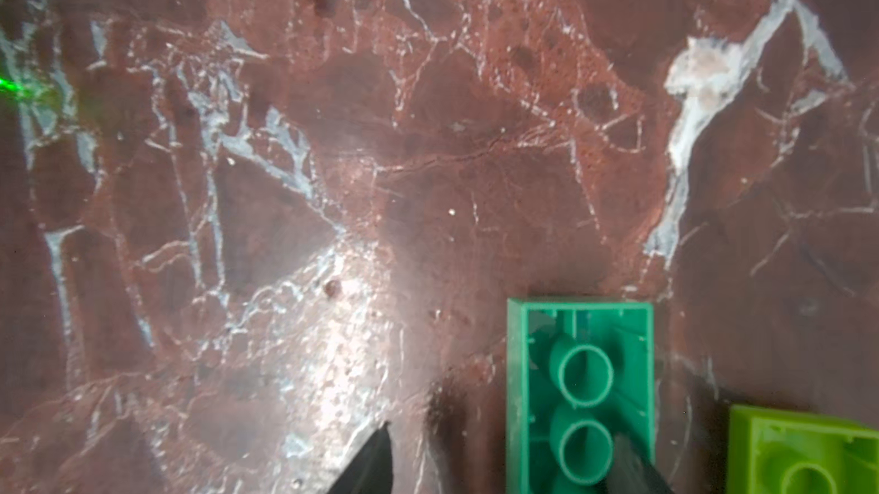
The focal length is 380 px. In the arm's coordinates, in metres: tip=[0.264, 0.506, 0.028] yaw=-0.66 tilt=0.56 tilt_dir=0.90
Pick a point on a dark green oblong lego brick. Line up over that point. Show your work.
Dark green oblong lego brick: at (577, 425)
Where the gripper would land: (497, 423)
Error right in the image ≈ 0.018 m
Error up in the image ≈ 0.009 m
Image right, in the arm's axes = (cos(yaw), sin(yaw)) = (cos(-0.66), sin(-0.66)) = (0.790, -0.613)
Image up, in the arm's axes = (-sin(yaw), cos(yaw)) = (0.613, 0.790)
Move = error right × image right + error up × image up = 0.018 × (0.790, -0.613) + 0.009 × (0.613, 0.790) = (0.020, -0.004) m
New position = tip + move = (0.264, 0.506) + (0.020, -0.004) = (0.284, 0.502) m
Length of the move = √(0.020² + (-0.004)²) = 0.02040 m
Lined up before the move (within 0.02 m)? 0.02040 ≥ 0.02, so no
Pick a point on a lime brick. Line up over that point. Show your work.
Lime brick: at (804, 490)
Where the gripper would land: (497, 423)
Error right in the image ≈ 0.080 m
Error up in the image ≈ -0.010 m
Image right, in the arm's axes = (cos(yaw), sin(yaw)) = (cos(-0.66), sin(-0.66)) = (0.790, -0.613)
Image up, in the arm's axes = (-sin(yaw), cos(yaw)) = (0.613, 0.790)
Move = error right × image right + error up × image up = 0.080 × (0.790, -0.613) + (-0.010) × (0.613, 0.790) = (0.057, -0.057) m
New position = tip + move = (0.264, 0.506) + (0.057, -0.057) = (0.321, 0.449) m
Length of the move = √(0.057² + (-0.057)²) = 0.081 m
Lined up before the move (within 0.02 m)? 0.081 ≥ 0.02, so no
